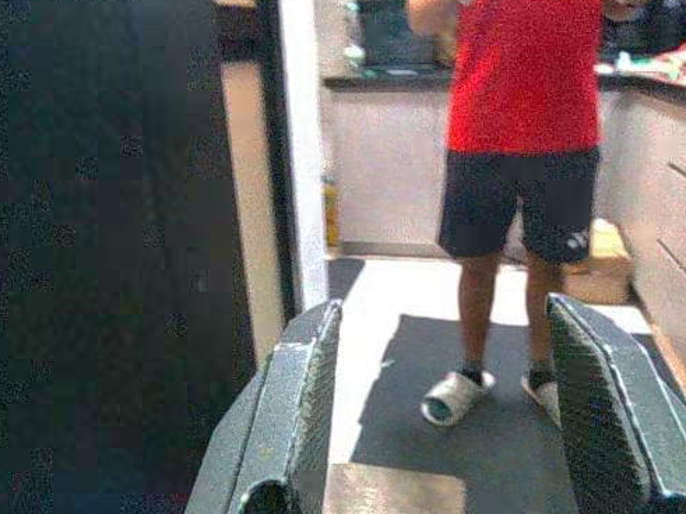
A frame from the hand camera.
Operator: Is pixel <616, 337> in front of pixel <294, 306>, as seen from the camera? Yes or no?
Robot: yes
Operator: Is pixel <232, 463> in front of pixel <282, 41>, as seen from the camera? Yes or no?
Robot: yes
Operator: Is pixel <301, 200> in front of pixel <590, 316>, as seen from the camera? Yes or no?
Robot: no
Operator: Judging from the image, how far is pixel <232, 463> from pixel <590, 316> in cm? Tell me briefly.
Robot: distance from pixel <232, 463> to pixel <590, 316> is roughly 6.3cm
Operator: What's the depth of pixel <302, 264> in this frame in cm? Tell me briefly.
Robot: Looking through the camera, pixel <302, 264> is about 114.2cm away.
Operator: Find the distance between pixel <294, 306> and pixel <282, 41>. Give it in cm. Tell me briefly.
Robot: As the crow flies, pixel <294, 306> to pixel <282, 41> is 50.5cm.
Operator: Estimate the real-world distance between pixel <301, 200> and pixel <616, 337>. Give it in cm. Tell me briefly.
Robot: The straight-line distance between pixel <301, 200> and pixel <616, 337> is 104.2cm.
